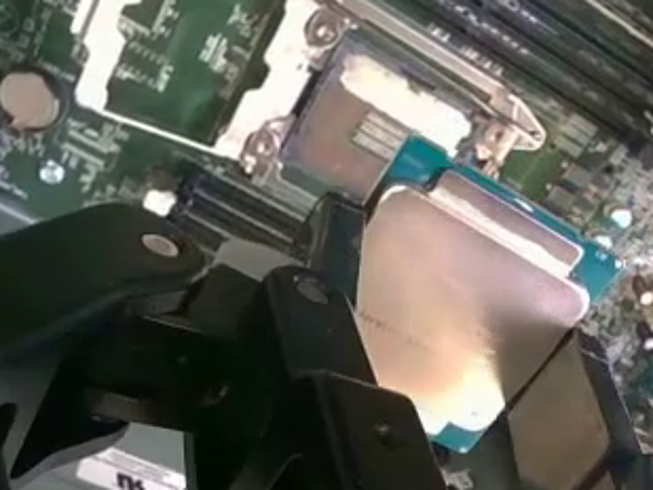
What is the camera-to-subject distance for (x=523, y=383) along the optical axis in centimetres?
15.0

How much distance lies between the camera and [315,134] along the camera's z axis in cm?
30.9

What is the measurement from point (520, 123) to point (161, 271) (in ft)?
0.735

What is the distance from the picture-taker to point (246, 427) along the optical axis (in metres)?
0.099

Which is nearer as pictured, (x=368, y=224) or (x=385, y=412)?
(x=385, y=412)

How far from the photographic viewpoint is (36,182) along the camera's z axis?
1.085 feet

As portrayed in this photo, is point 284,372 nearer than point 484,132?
Yes

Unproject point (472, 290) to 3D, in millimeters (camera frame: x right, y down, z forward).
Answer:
(25, 8, 142)

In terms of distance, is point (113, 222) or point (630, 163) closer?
point (113, 222)

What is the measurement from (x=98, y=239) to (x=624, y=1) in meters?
0.234

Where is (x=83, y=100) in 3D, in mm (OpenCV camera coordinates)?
(-76, -45, 280)

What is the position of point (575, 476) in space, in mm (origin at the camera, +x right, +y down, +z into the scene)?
(38, 35, 122)

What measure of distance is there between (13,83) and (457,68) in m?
0.154

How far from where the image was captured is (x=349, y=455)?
79mm

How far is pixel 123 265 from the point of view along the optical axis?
0.101 metres

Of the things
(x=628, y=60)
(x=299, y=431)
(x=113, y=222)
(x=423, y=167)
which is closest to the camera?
(x=299, y=431)

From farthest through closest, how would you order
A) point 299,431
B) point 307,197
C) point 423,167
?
1. point 307,197
2. point 423,167
3. point 299,431

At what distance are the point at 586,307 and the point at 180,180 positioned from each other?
0.204m

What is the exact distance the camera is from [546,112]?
0.301 m

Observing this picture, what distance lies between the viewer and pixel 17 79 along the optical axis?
1.015ft

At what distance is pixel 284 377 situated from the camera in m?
0.093

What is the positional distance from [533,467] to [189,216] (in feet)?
0.703

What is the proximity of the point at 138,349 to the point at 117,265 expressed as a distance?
0.010 meters
